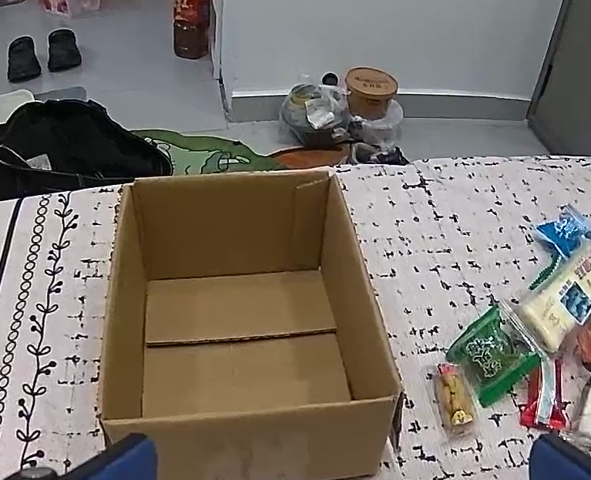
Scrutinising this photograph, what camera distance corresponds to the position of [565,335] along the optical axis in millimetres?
395

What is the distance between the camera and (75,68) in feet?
5.80

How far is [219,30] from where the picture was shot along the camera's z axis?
1499 millimetres

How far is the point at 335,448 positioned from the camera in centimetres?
29.3

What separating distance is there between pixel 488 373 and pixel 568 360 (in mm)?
89

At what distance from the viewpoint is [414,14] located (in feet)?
4.73

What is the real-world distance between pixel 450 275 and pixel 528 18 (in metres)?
1.31

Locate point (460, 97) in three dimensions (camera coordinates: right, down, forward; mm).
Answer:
(478, -430, 1615)

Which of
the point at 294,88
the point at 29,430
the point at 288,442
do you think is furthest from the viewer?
the point at 294,88

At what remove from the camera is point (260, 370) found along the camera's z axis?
0.40 meters

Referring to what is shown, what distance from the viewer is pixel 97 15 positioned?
6.966 feet

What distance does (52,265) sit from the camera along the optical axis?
0.47m

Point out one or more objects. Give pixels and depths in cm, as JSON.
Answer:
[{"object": "dark green pack", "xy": [487, 355], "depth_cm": 38.6}, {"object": "long white bar", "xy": [564, 305], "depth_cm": 40.2}, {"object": "empty open cardboard box", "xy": [244, 251], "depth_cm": 45.4}, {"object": "cloth-covered table", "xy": [506, 220], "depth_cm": 53.8}]

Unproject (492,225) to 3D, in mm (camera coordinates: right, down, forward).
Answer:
(190, -17, 534)

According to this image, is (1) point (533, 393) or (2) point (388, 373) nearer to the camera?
(2) point (388, 373)

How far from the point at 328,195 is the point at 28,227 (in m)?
0.29

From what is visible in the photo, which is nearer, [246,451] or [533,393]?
[246,451]

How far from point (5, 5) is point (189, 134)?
1615 millimetres
